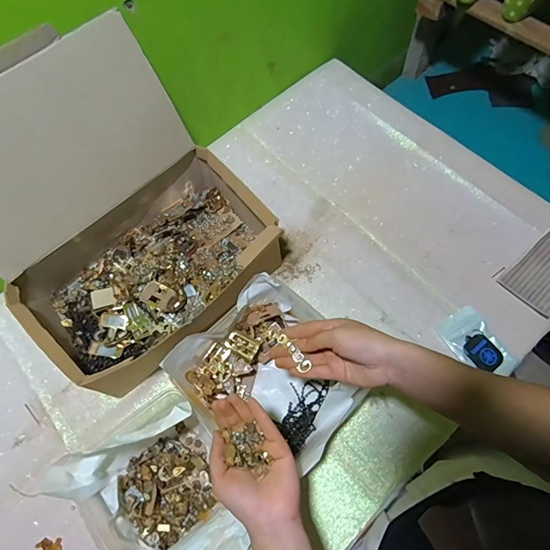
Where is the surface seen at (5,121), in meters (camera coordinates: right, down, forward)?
(-0.300, -0.171, 0.433)

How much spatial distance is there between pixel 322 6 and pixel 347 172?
0.290m

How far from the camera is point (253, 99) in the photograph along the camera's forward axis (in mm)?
712

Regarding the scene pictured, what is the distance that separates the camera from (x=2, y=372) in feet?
1.858

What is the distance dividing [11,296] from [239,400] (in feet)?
1.126

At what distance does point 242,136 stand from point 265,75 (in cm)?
11.2

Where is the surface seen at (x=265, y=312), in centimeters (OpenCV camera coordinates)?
(-1.4, 5.3, 54.5)

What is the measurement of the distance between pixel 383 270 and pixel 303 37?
1.422ft

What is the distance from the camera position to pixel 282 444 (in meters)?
0.395

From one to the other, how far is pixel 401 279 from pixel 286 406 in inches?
10.03

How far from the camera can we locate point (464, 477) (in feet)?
1.359

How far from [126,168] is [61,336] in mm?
249

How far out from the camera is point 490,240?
599 mm

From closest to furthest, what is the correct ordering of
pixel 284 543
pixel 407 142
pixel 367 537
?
pixel 284 543
pixel 367 537
pixel 407 142

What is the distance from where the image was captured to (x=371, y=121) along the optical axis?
70.1 cm

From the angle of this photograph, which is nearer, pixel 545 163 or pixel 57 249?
pixel 57 249

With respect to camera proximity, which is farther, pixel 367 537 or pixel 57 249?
pixel 57 249

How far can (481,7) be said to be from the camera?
0.652 m

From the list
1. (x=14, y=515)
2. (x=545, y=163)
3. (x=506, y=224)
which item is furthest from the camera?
(x=545, y=163)

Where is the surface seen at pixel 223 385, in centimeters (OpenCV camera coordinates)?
(-6.8, 14.6, 51.5)

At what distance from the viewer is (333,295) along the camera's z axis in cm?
59.1

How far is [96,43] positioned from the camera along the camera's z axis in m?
0.455
